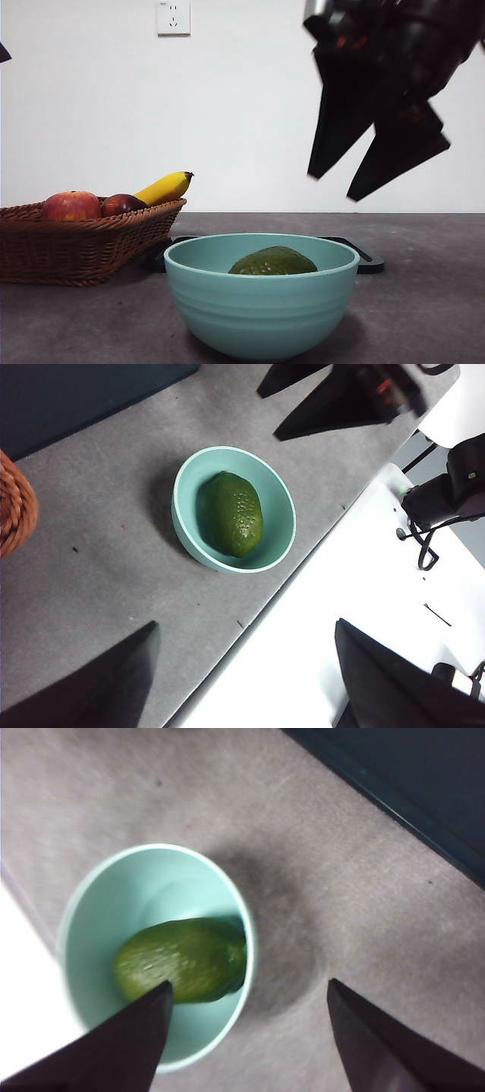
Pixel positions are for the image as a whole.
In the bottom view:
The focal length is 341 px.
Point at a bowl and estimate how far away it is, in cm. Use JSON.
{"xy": [99, 895], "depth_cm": 20.4}
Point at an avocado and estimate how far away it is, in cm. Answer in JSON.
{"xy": [182, 960], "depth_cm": 18.2}
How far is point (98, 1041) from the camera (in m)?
0.082
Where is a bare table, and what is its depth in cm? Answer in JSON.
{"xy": [318, 865], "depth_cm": 21.4}
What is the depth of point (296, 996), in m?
0.211
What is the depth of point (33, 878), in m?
0.288
